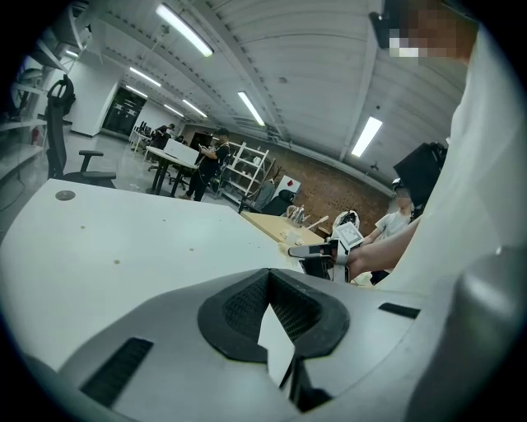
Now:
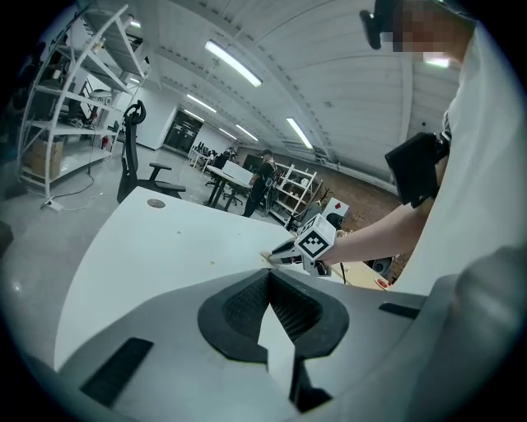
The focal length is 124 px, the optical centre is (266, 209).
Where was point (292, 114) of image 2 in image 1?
[244, 88]
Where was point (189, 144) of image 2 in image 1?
[131, 125]
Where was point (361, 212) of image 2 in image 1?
[312, 188]
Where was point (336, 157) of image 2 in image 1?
[288, 135]
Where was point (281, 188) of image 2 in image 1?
[232, 168]
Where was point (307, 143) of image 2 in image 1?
[259, 119]
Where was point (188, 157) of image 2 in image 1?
[130, 141]
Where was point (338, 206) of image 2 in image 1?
[290, 183]
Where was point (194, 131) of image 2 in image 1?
[136, 110]
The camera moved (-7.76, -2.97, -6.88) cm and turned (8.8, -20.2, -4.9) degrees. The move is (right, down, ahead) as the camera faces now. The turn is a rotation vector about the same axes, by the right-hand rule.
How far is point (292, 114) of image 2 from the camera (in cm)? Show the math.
In image 1: (244, 88)
Lens distortion: too large to triangulate
Depth: about 276.3 cm
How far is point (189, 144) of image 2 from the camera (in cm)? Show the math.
In image 1: (131, 125)
Lens distortion: too large to triangulate
Depth: about 515.4 cm
